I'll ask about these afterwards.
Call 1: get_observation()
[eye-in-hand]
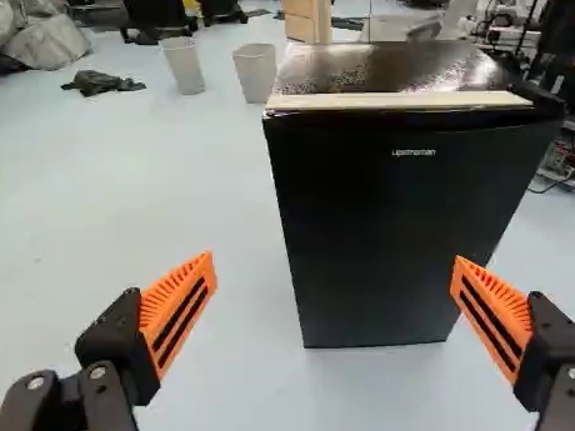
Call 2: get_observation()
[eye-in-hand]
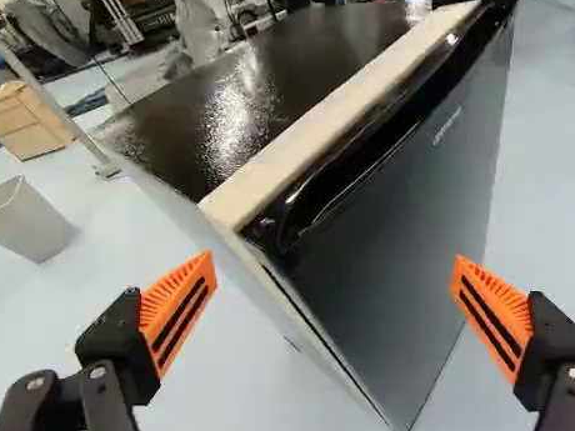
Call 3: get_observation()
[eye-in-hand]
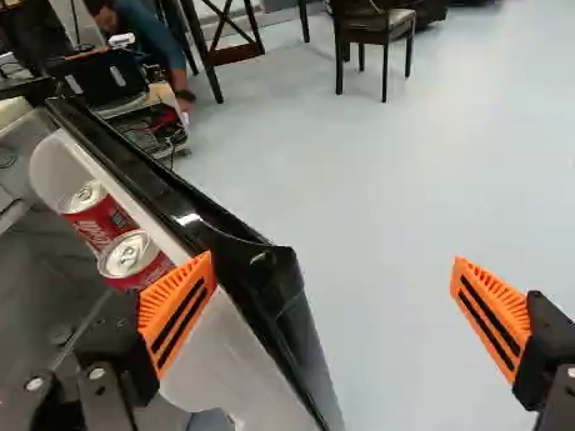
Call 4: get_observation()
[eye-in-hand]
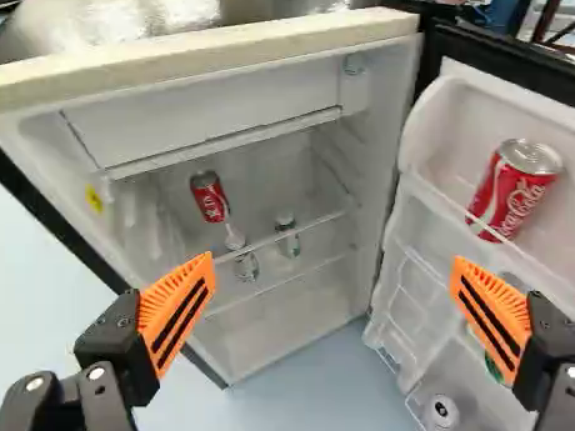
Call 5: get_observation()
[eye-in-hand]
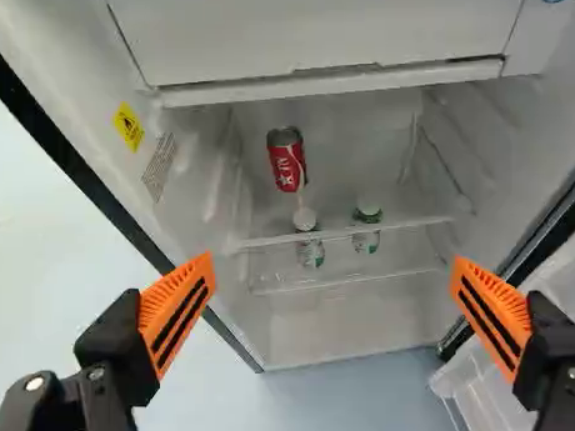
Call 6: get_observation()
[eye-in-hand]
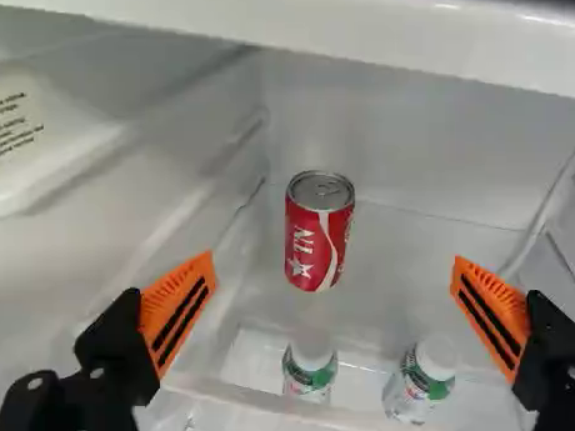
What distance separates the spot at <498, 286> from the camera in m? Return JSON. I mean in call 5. {"result_m": 0.13}
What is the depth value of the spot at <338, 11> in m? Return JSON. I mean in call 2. {"result_m": 0.50}
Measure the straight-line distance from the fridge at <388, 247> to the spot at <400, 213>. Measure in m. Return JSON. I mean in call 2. {"result_m": 0.04}
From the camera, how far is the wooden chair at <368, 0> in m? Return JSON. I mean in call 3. {"result_m": 1.50}
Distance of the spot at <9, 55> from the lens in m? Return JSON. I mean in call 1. {"result_m": 3.52}
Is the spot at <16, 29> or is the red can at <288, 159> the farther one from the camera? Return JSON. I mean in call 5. {"result": "red can at <288, 159>"}
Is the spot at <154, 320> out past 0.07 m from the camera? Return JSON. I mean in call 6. {"result": true}
